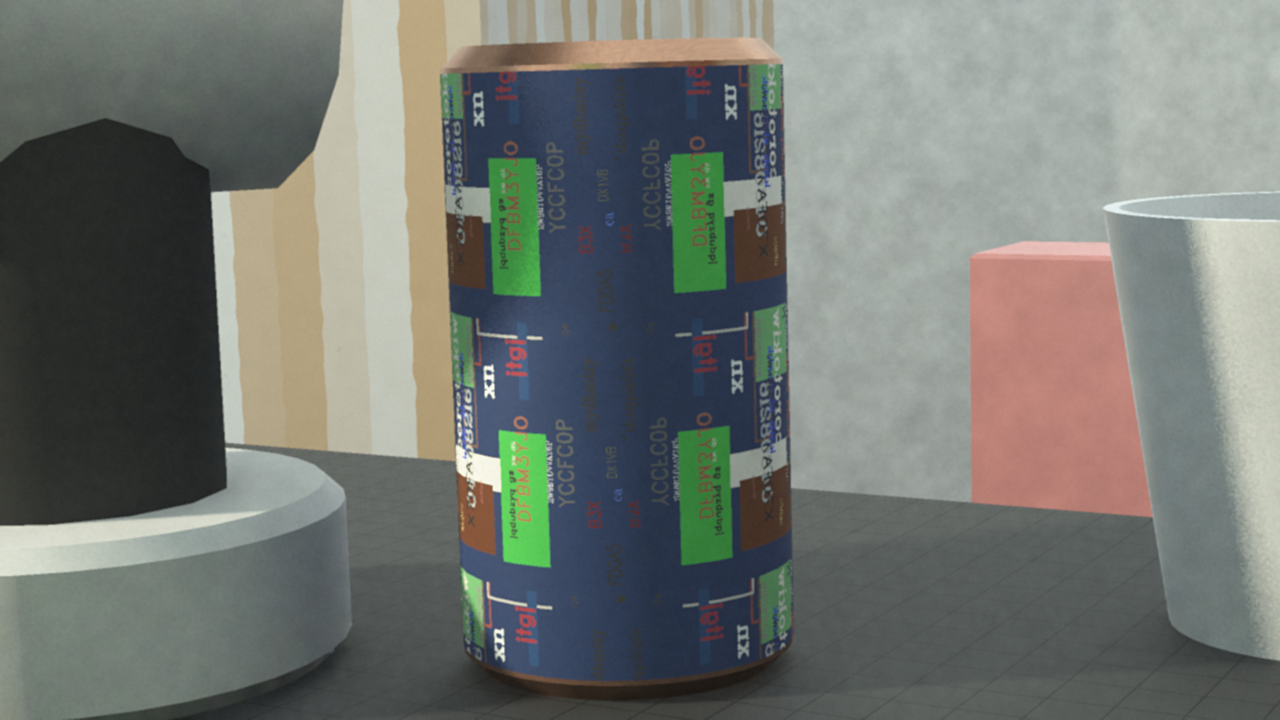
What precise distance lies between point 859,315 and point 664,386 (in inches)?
130.01

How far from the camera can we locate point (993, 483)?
73.80 inches

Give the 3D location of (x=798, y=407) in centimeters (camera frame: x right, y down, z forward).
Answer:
(27.9, 8.4, 368.6)

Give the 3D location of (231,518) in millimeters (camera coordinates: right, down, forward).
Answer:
(-77, 30, 396)

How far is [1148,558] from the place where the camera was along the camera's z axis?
49.1cm

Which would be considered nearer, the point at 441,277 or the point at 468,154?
the point at 468,154

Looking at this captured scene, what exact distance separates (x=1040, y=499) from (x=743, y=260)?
151.2cm

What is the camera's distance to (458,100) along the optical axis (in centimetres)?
38.9

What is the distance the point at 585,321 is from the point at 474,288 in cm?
2.5

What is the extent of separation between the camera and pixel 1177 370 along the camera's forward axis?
405mm

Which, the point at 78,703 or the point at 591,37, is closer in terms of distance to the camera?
the point at 78,703

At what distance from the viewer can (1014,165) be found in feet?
11.860

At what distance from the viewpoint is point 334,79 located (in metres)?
0.412

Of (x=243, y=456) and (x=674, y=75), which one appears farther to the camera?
(x=243, y=456)

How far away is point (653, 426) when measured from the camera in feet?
1.251

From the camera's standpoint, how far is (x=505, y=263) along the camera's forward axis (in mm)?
384

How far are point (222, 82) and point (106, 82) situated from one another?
2.3cm
